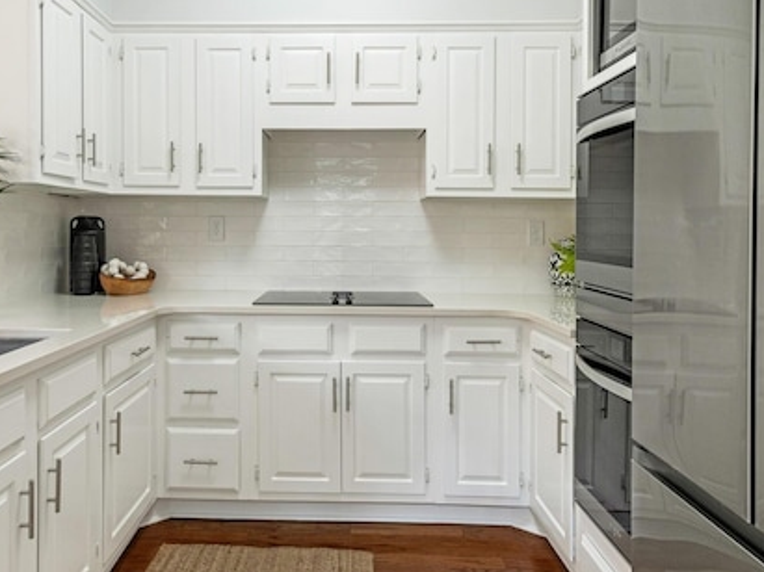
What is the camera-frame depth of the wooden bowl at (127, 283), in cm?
352.7
